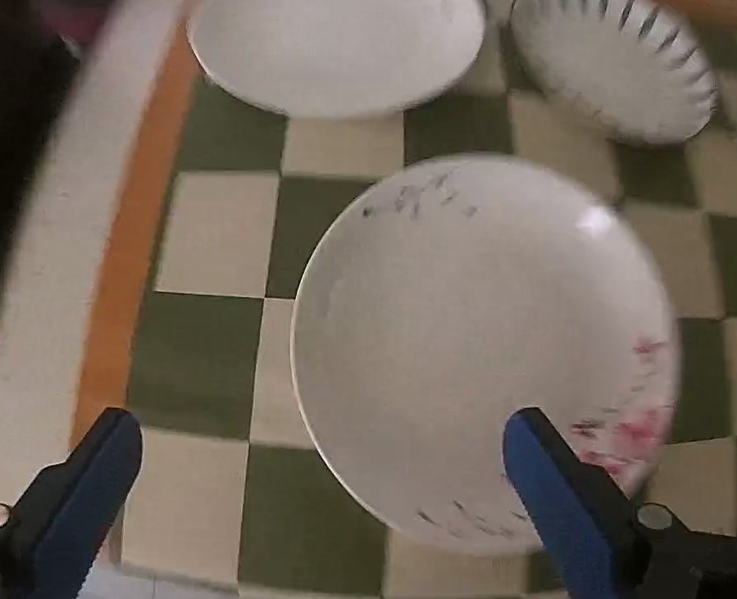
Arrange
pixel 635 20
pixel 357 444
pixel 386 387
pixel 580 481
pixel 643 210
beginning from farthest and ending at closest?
pixel 635 20 → pixel 643 210 → pixel 386 387 → pixel 357 444 → pixel 580 481

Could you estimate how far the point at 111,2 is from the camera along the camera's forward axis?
37.1 centimetres

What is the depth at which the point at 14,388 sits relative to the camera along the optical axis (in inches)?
10.35

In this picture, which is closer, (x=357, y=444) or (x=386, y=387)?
(x=357, y=444)

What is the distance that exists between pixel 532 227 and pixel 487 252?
0.035 metres

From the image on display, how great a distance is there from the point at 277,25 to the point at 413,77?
0.410 feet

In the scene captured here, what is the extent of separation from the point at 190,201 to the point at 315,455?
6.93 inches

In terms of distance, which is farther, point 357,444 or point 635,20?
point 635,20

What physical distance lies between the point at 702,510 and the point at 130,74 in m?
0.527

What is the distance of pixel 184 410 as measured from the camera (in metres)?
0.267

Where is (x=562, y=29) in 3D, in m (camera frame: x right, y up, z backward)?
(0.177, 0.232, -0.375)

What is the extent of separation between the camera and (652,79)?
36.5 centimetres

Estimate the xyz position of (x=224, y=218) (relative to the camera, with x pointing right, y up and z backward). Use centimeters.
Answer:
(-9.0, 5.1, -30.5)

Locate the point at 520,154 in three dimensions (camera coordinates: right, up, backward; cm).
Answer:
(10.7, 9.9, -33.0)

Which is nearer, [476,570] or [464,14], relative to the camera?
[476,570]

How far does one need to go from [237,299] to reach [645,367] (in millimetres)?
238

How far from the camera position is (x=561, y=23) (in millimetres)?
379

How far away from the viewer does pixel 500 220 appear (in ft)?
0.992

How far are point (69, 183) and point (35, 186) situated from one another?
0.031 meters

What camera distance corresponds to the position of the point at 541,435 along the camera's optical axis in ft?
0.327

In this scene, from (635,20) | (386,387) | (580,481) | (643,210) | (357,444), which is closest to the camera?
(580,481)

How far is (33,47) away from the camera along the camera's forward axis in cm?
32.8

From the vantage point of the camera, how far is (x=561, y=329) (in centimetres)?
28.9
